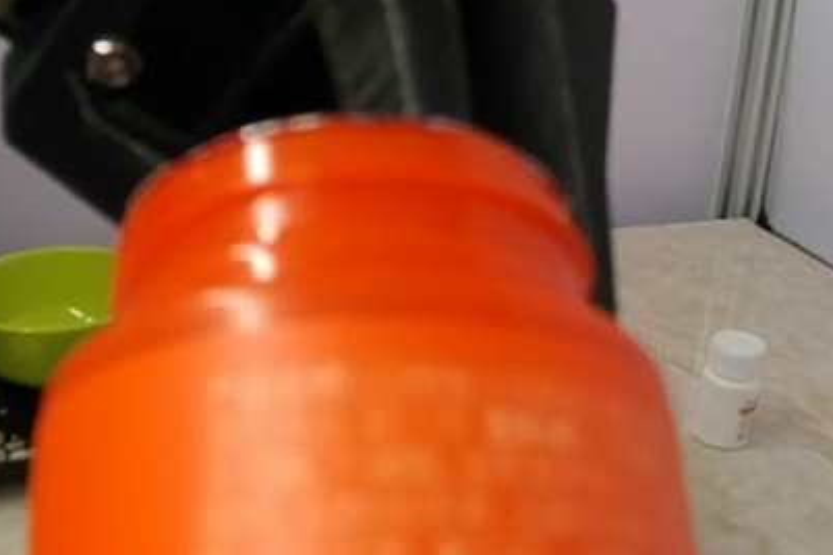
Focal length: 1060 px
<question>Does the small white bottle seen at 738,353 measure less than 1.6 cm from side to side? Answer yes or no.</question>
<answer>no</answer>
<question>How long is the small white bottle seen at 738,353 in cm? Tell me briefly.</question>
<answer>close to 6.4 cm</answer>
